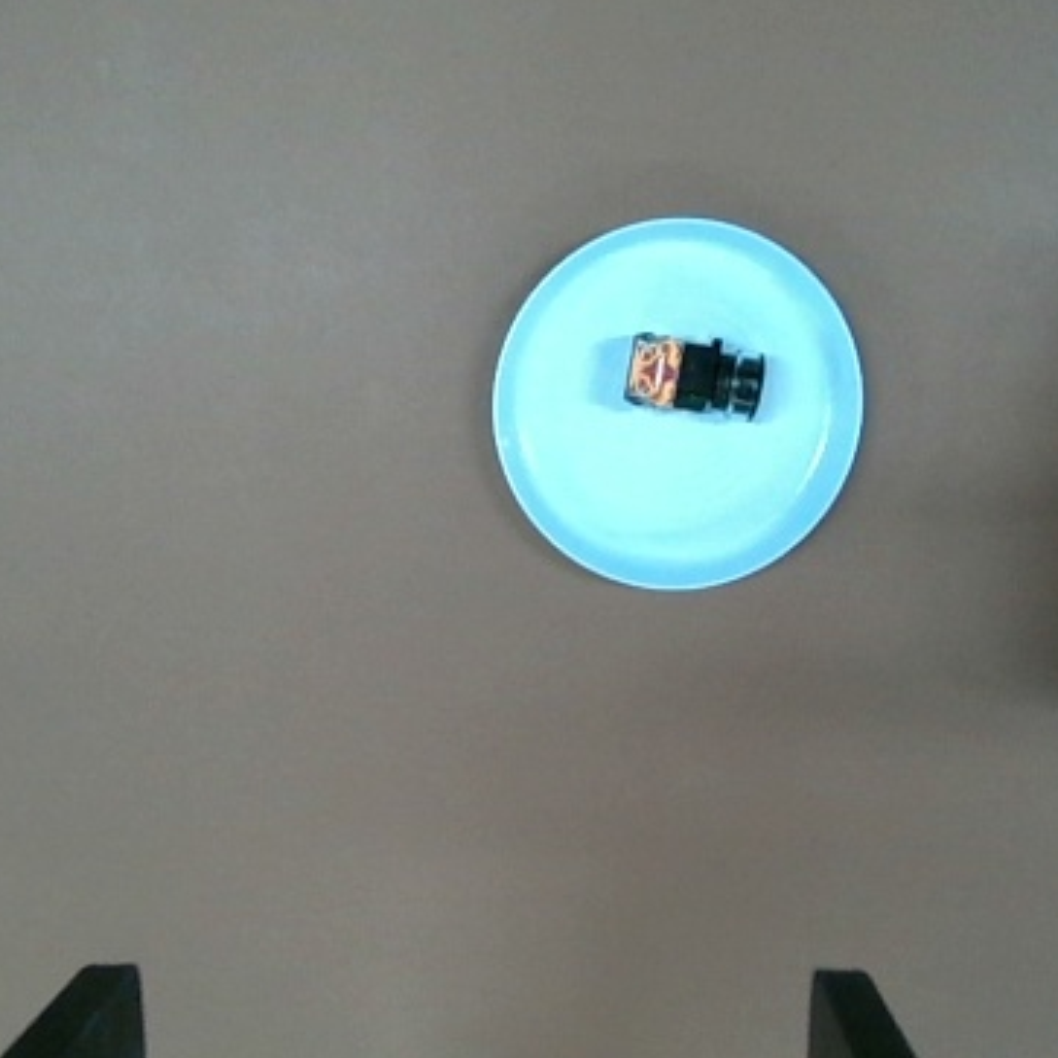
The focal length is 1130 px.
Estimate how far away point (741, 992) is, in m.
0.661
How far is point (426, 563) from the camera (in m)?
0.613
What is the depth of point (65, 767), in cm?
64.7
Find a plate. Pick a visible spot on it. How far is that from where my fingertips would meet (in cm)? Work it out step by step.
Where the fingertips would meet: pixel (477, 1031), depth ≈ 16.4 cm
Plate: pixel (665, 502), depth ≈ 59.4 cm
Forward = object depth − fingertip depth = 59.4 − 16.4 = 43.0 cm
Right of the fingertips ≈ 7.2 cm
Down from the fingertips ≈ -11.6 cm
Straight-line distance = √(forward² + right² + down²) = √(43.0² + 7.2² + (-11.6)²) = 45.1 cm
